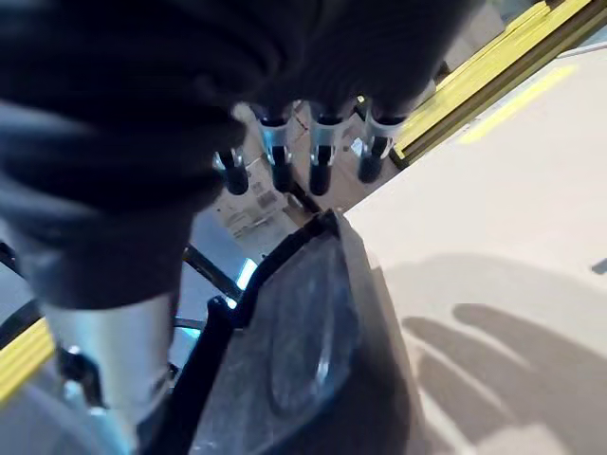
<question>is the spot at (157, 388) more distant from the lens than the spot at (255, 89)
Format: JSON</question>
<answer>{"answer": true}</answer>
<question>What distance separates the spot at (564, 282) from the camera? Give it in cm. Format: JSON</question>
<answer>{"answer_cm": 12.2}</answer>
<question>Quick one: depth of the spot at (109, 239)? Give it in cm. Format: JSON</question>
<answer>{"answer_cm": 7.7}</answer>
